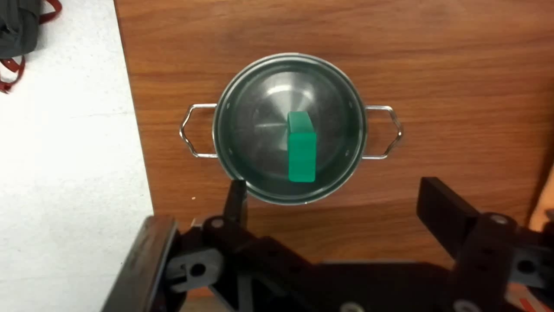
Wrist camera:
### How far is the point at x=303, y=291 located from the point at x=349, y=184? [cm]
It comes to 18.0 centimeters.

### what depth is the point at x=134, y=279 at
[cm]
8.7 centimeters, roughly.

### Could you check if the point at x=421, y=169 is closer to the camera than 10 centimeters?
Nope.

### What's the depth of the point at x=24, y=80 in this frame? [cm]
Depth: 100.6 centimeters.

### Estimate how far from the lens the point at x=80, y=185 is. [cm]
Roughly 113.2 centimeters from the viewpoint.

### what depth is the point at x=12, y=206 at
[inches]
Its depth is about 45.8 inches.

